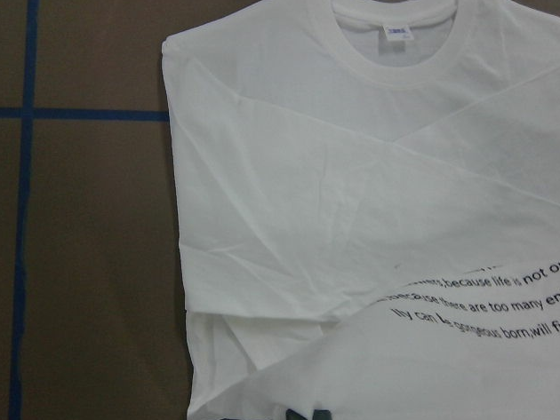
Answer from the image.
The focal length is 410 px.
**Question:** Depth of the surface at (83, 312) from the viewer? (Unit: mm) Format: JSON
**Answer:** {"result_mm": 368}

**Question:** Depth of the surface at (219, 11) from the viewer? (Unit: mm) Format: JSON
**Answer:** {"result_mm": 424}

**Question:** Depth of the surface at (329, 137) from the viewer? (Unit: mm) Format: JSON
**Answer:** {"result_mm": 422}

